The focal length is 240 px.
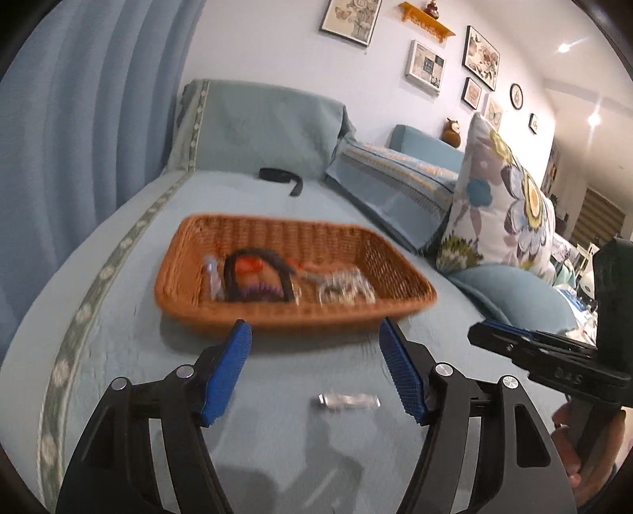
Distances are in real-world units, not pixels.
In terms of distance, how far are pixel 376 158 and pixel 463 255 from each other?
53.8 cm

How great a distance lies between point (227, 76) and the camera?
89.3 centimetres

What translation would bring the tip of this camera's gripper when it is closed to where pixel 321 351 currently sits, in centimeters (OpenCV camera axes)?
(0.5, 5.5, 10.2)

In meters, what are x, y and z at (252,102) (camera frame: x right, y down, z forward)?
(-0.287, -0.712, 0.899)

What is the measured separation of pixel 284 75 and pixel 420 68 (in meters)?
0.881

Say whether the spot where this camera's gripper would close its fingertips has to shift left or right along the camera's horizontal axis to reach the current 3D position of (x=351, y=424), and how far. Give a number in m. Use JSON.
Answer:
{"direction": "right", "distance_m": 0.029}

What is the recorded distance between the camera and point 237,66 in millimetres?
879

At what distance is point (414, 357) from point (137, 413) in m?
0.104

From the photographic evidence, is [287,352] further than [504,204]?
No

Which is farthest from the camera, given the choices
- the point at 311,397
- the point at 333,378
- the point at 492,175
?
the point at 492,175

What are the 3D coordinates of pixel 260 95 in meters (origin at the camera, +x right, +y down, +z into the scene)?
(-0.251, -0.757, 0.899)

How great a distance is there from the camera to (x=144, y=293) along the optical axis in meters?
0.237

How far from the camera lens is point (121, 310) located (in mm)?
203

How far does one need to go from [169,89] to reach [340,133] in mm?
862

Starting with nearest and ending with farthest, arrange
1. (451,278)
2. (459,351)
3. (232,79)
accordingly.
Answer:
(459,351) → (451,278) → (232,79)

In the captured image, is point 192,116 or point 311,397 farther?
point 192,116

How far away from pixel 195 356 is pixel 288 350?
0.089 meters

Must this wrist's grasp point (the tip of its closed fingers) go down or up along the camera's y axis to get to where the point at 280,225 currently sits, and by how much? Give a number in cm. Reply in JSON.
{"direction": "up", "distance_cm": 8.6}

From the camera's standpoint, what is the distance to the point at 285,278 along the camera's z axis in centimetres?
21.5

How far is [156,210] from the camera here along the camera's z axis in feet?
1.474

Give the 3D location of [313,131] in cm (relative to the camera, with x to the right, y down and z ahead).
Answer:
(-1.5, -61.1, 103.4)

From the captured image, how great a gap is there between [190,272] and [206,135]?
0.919 m

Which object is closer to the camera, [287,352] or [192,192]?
[287,352]

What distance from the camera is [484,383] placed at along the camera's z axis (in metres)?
0.066

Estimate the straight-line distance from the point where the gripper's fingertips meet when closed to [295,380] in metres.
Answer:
0.098

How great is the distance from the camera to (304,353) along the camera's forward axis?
0.226 m

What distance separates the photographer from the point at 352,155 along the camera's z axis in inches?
38.68
